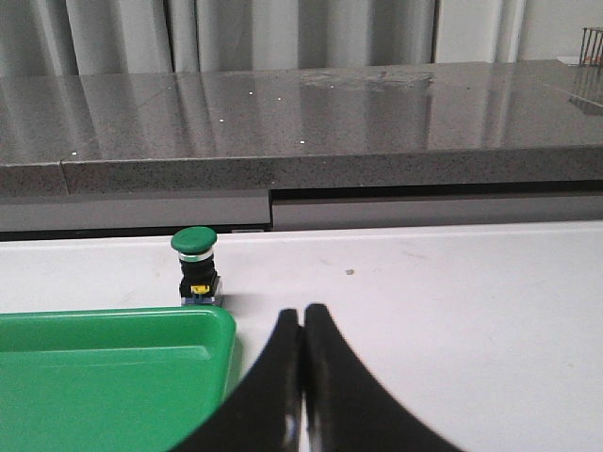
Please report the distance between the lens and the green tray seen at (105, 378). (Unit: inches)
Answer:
14.1 inches
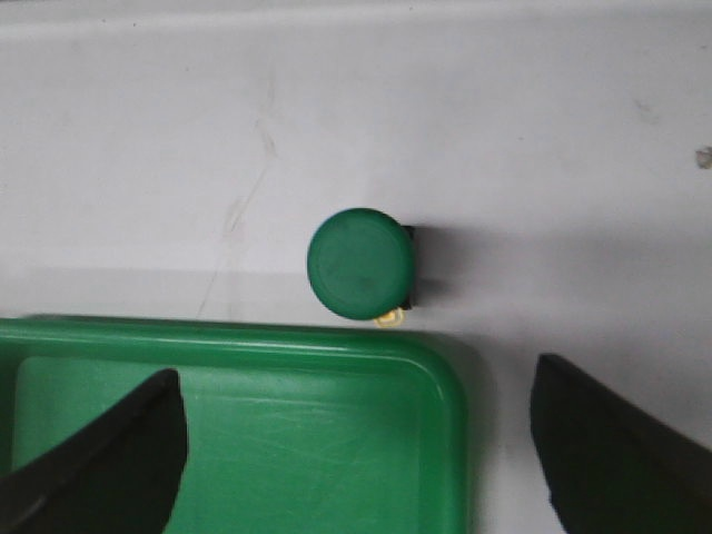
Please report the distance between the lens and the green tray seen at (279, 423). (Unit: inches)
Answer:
10.6 inches
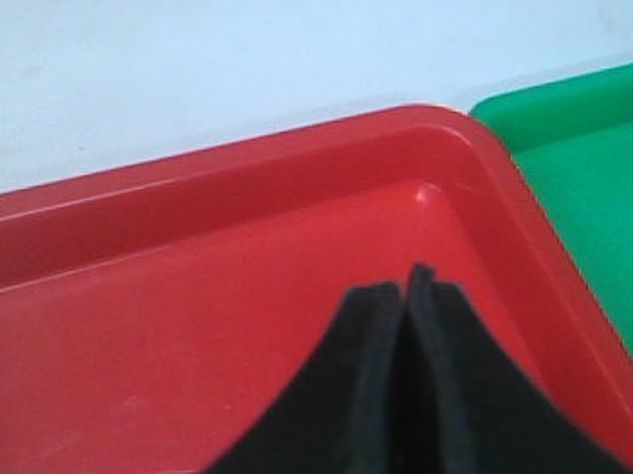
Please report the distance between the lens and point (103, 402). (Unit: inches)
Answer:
13.7 inches
